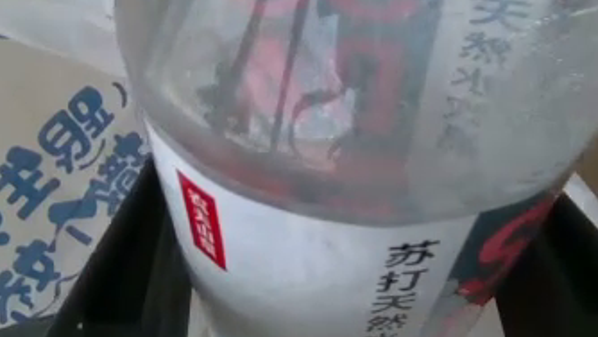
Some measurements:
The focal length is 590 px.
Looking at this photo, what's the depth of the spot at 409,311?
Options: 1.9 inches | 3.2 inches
3.2 inches
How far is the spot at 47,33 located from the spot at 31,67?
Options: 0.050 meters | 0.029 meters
0.029 meters
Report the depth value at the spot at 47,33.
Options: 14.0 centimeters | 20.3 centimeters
20.3 centimeters
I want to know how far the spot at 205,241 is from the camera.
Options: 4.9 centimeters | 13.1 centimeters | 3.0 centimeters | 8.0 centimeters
8.0 centimeters
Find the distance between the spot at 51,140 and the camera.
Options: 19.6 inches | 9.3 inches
9.3 inches
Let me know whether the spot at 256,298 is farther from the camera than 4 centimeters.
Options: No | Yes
Yes
